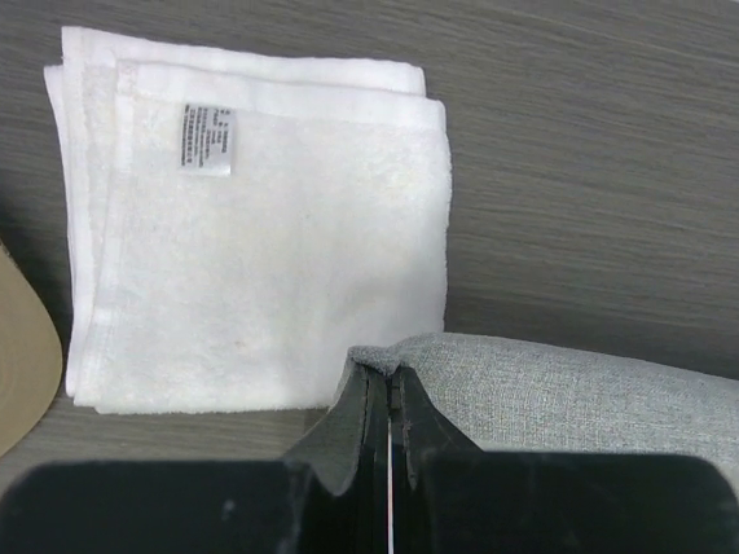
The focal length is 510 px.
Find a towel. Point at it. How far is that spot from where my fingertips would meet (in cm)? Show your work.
Where the fingertips would meet: at (387, 375), depth ≈ 14.9 cm
Towel: at (289, 253), depth ≈ 25.3 cm
Ahead = object depth − fingertip depth = 25.3 − 14.9 = 10.4 cm
Right of the fingertips ≈ -5.1 cm
Down from the fingertips ≈ -4.8 cm
Distance = √(ahead² + right² + down²) = √(10.4² + (-5.1)² + (-4.8)²) = 12.5 cm
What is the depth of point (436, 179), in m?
0.268
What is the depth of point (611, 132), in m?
0.310
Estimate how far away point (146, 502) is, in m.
0.032
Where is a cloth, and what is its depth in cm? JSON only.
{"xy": [519, 395], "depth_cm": 20.5}
